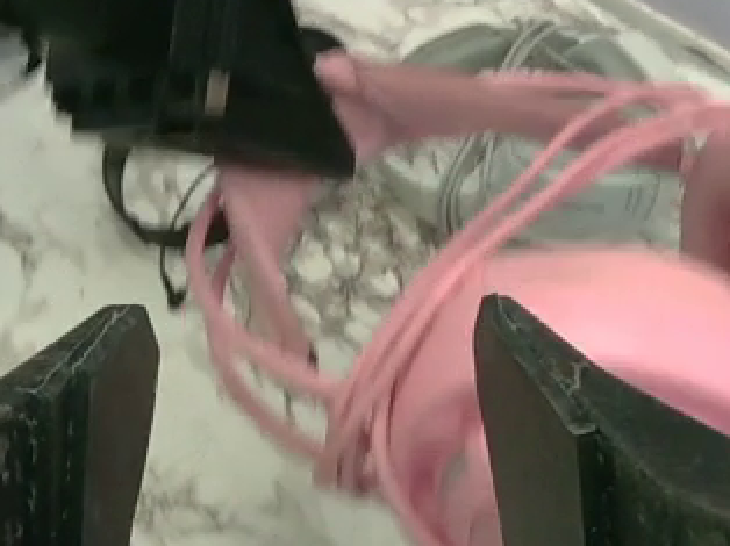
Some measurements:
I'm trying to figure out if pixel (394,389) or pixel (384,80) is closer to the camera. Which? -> pixel (394,389)
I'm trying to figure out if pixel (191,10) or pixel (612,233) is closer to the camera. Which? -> pixel (191,10)
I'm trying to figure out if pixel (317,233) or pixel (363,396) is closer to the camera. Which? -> pixel (363,396)
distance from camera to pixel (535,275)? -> 20.2 centimetres
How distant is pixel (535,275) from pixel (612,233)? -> 35.1 centimetres
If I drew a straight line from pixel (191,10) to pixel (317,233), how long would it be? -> 34.0 centimetres
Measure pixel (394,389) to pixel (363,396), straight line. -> 0.7 centimetres
